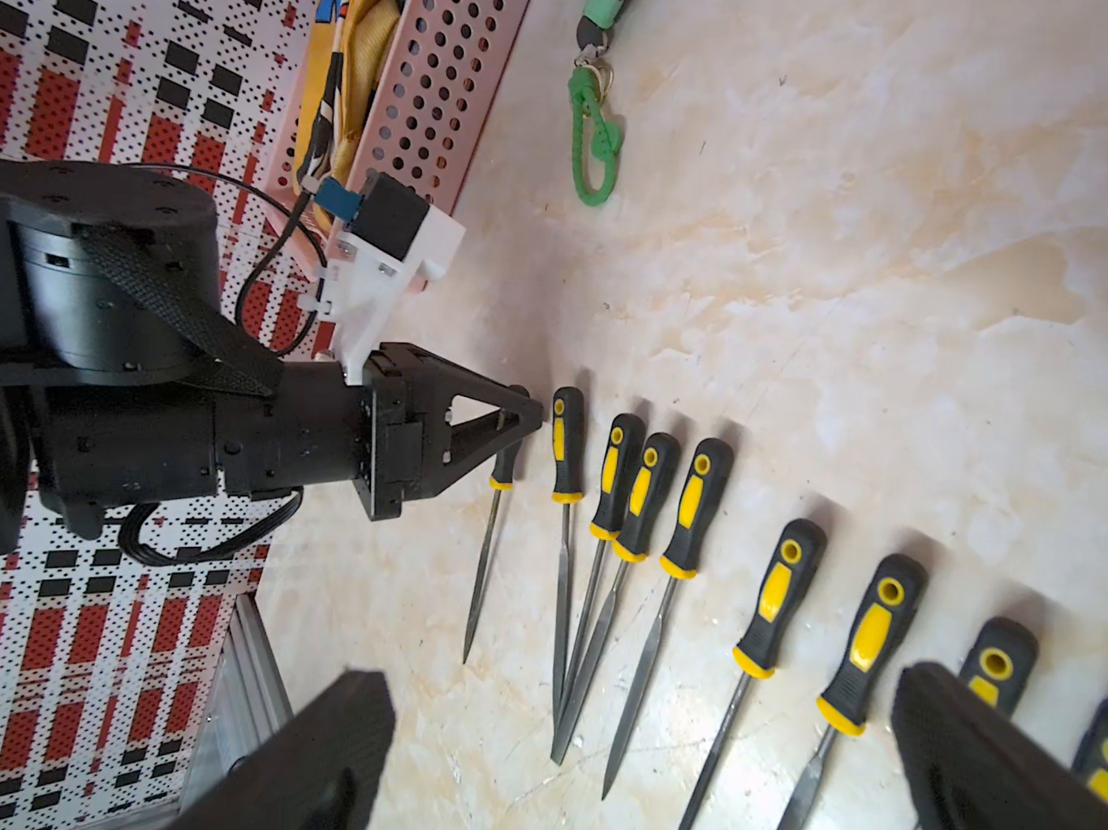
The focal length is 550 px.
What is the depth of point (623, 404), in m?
0.301
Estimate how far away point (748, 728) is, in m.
0.225
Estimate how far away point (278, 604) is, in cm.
58.0
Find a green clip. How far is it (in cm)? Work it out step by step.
Pixel: (584, 78)
Opposite edges: (594, 68), (599, 205)
Apparent size = √((599 − 594)² + (205 − 68)²) = 137 px
True size ≈ 8.9 cm
Distance from the camera = focal length × true size / apparent size = 550 × 8.9 / 137 = 35.7 cm
